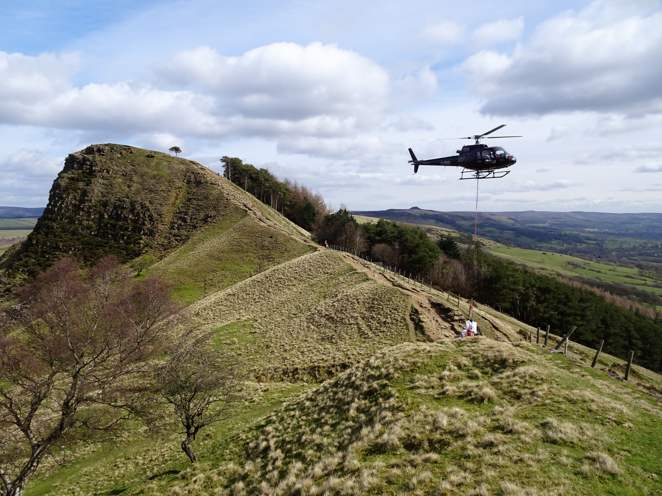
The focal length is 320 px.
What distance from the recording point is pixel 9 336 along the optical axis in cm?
4144

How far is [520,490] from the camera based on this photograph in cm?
779

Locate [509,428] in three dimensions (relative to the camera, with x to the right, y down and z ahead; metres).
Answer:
(6.29, 6.38, 11.19)

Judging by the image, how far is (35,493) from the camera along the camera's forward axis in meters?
16.5

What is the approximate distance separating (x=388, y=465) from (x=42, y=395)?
14369 mm

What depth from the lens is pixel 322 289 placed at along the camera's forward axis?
40406 mm

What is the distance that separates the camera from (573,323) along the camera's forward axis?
52938mm

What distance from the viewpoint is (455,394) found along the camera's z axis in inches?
579

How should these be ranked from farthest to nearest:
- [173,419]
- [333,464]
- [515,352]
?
[173,419] → [515,352] → [333,464]

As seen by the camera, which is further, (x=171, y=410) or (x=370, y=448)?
(x=171, y=410)

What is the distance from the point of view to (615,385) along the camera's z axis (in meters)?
15.1

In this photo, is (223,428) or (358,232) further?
(358,232)

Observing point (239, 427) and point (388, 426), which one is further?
point (239, 427)

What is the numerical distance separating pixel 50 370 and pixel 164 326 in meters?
20.0

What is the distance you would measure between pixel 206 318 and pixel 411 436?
33210 mm

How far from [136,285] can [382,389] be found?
47.9 metres

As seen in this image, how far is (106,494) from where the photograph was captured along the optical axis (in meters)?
15.4

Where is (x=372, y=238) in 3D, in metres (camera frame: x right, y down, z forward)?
(9.31, -2.10, 71.81)

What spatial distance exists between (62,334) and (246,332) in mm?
18017

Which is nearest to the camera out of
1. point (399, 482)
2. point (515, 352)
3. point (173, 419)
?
point (399, 482)

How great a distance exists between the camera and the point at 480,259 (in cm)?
6322

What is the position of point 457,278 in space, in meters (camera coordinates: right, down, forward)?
(24.48, 5.88, 61.06)

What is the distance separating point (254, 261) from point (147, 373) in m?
31.9
